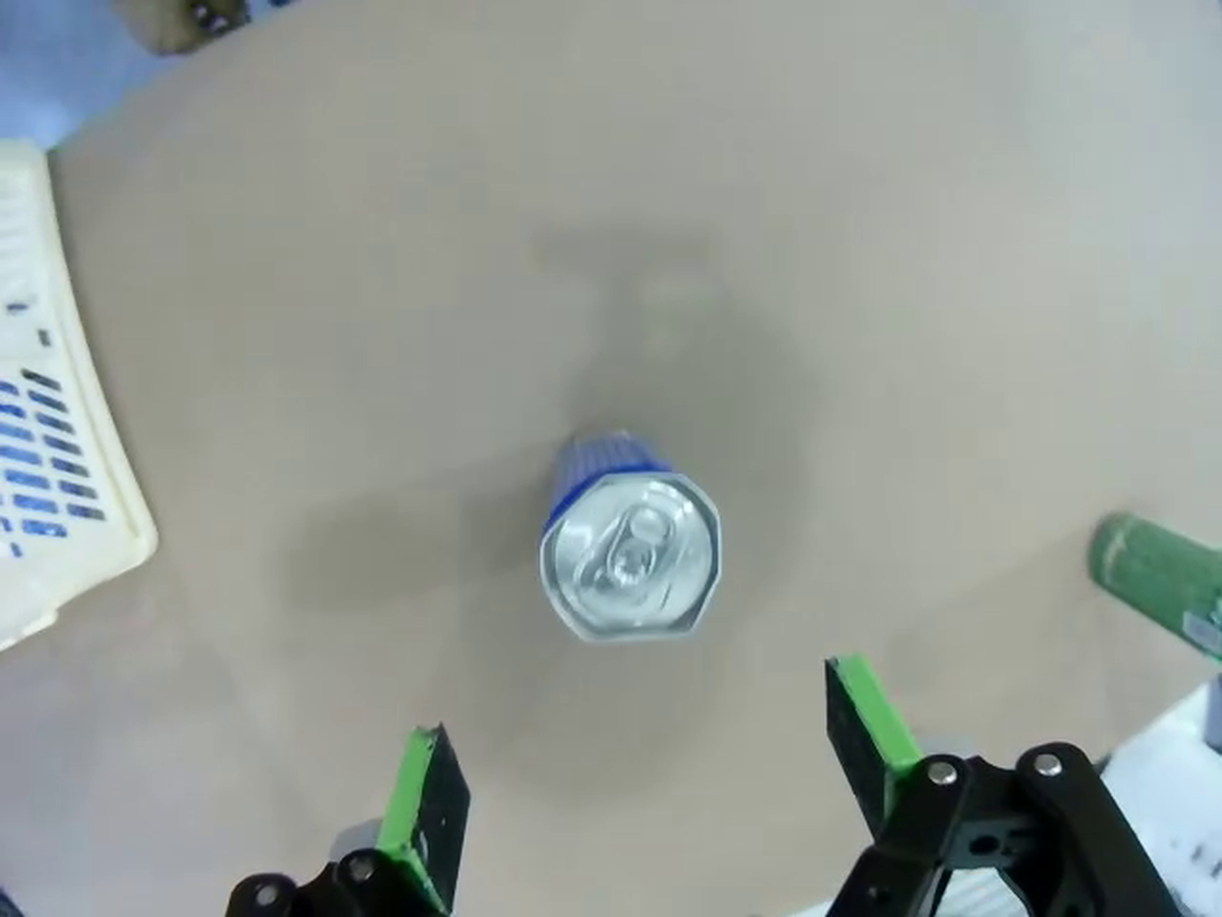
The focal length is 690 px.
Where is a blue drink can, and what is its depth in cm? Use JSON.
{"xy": [631, 549], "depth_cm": 18.3}
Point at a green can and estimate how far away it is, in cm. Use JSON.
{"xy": [1165, 574], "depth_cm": 29.3}
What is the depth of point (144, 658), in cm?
30.1
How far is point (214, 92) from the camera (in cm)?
26.0
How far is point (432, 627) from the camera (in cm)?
31.4
